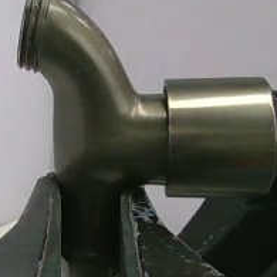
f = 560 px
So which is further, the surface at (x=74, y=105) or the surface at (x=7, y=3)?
The more distant is the surface at (x=7, y=3).
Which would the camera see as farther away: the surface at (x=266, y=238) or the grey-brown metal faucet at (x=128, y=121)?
The surface at (x=266, y=238), I'd say.
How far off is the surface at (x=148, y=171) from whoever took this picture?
12.8 cm or so.
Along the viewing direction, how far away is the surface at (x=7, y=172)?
Roughly 91.6 cm.
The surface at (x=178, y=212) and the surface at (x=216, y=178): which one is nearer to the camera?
The surface at (x=216, y=178) is closer.
